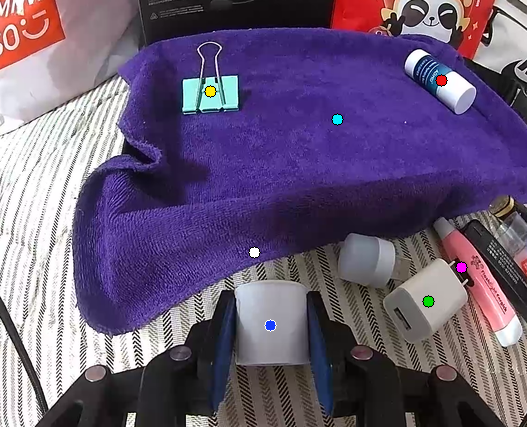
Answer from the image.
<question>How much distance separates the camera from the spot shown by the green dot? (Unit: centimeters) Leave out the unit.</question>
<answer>9.9</answer>
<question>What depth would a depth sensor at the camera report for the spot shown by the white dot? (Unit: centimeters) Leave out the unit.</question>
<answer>12.8</answer>
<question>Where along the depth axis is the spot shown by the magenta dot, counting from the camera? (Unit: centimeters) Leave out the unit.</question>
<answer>12.6</answer>
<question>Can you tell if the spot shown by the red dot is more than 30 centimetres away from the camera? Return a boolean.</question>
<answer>false</answer>
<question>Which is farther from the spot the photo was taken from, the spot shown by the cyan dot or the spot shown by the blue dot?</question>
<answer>spot shown by the cyan dot</answer>
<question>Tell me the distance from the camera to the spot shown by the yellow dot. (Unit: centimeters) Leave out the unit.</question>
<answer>19.1</answer>
